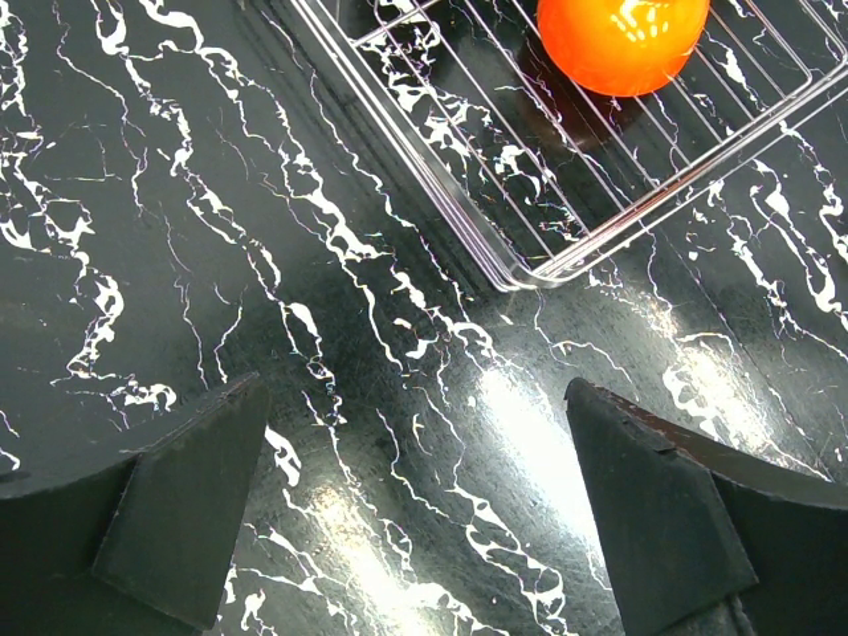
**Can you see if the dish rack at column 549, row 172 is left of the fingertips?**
No.

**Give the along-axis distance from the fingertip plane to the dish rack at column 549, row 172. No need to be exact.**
24 cm.

